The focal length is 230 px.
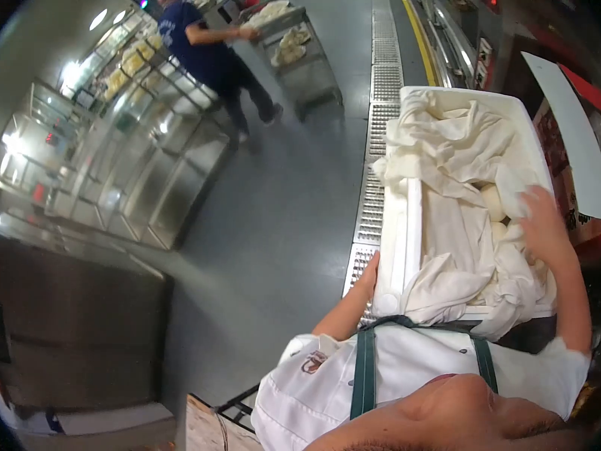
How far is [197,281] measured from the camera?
5.376ft

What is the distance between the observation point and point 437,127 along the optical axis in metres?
0.393

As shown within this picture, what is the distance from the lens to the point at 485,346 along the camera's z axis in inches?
8.26

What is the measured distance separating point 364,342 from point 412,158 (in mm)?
327

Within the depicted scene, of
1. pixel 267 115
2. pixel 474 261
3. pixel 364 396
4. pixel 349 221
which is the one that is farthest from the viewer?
pixel 267 115

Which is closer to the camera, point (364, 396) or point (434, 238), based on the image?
point (364, 396)

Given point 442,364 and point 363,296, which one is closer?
point 442,364

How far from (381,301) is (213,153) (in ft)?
5.918

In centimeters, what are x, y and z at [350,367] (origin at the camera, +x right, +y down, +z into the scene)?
(6.0, 17.0, 23.6)

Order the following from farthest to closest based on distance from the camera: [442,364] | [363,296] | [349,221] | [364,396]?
[349,221] > [363,296] > [442,364] > [364,396]

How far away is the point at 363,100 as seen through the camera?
1.593m

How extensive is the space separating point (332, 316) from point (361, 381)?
0.838ft

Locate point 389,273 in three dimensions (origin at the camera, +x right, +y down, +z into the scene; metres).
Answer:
(0.218, 0.117, 0.527)

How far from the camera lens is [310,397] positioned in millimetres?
200

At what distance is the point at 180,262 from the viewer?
1.673m

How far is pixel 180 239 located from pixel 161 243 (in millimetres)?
204

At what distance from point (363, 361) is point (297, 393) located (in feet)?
0.283

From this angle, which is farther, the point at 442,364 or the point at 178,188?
the point at 178,188

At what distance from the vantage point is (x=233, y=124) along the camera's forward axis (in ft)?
5.805

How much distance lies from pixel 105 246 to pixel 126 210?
578 millimetres

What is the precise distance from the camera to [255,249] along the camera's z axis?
4.957 ft

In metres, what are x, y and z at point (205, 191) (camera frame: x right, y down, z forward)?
(-0.766, -0.273, 1.738)

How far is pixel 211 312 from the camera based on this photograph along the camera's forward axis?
1.650 metres
